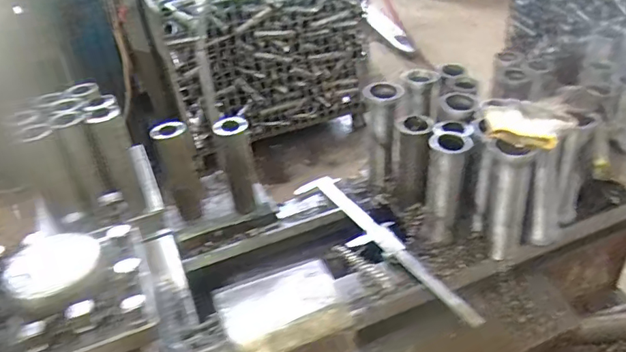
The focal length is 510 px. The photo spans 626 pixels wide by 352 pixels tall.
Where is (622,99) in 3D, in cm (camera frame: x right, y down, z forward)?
(48.6, -12.1, 79.9)

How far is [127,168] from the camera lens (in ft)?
2.455

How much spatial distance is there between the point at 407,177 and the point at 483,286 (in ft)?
0.684

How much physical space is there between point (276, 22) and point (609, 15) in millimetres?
1410

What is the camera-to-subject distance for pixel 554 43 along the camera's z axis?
2.464 m

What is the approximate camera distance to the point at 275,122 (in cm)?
236.1

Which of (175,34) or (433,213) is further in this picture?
(175,34)

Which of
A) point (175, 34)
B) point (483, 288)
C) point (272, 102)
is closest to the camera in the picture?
point (483, 288)

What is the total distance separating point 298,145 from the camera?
249.5cm

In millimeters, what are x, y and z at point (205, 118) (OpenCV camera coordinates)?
(-475, -255, 2246)

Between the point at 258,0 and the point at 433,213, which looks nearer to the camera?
the point at 433,213

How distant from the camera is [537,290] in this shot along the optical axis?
804 mm

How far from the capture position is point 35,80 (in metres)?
2.303

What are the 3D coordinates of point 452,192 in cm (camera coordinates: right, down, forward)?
(20.1, 2.3, 73.4)

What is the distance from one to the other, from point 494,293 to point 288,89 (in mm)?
1673

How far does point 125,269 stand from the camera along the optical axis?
49.9cm

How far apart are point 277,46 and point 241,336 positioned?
1783mm

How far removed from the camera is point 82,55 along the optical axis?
7.451 feet

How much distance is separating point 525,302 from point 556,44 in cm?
206.0

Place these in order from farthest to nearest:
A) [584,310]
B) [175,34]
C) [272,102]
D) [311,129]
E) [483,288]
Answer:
[311,129] > [272,102] > [175,34] > [584,310] > [483,288]

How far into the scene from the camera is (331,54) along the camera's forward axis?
2290 millimetres

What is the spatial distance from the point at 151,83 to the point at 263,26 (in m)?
0.651
